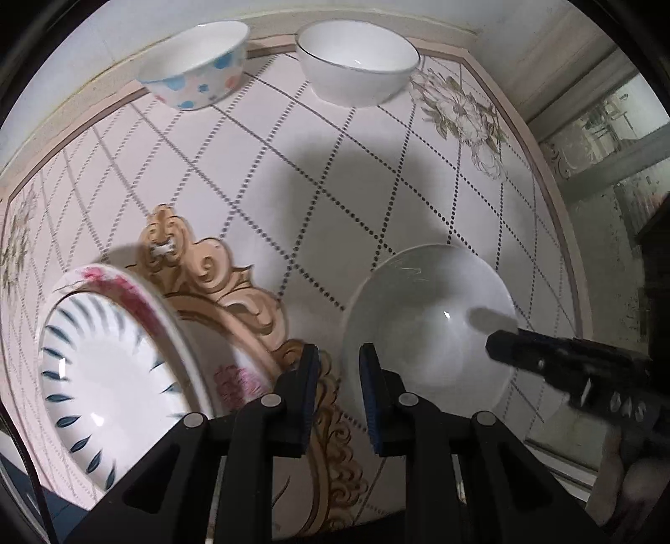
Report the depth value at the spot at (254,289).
17.4 centimeters from the camera.
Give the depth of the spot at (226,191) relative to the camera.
The spot at (226,191) sits about 18.0 centimeters away.
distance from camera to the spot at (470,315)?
Approximately 14.8 centimeters.
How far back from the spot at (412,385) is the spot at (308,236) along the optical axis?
Roughly 2.5 centimeters.
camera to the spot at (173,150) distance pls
The depth is 17.8 centimeters.
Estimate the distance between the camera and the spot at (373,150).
About 20.1 centimeters from the camera.
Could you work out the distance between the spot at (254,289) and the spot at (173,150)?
I'd say 15.7 centimeters.
